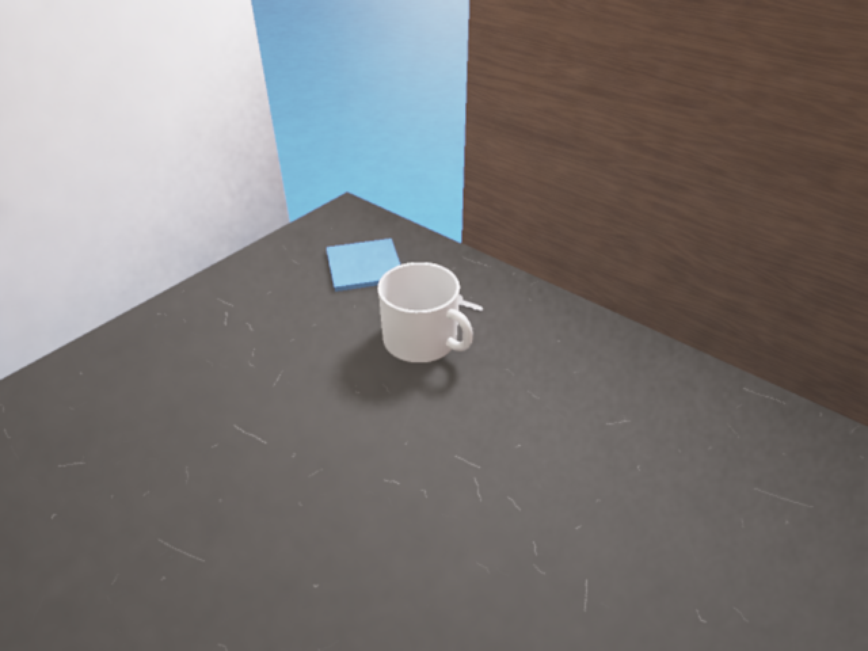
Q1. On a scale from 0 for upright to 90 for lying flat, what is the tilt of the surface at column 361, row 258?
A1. about 90 deg

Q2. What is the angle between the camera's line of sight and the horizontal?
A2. about 41 deg

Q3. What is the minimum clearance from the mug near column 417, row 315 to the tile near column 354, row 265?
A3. about 6.6 centimetres

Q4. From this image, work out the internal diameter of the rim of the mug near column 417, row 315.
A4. about 8.5 centimetres

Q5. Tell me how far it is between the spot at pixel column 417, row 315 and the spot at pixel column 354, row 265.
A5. about 20.7 centimetres

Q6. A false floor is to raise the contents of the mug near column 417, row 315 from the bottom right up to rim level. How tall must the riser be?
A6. about 7.3 centimetres

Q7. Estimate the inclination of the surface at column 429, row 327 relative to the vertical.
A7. about 0 deg

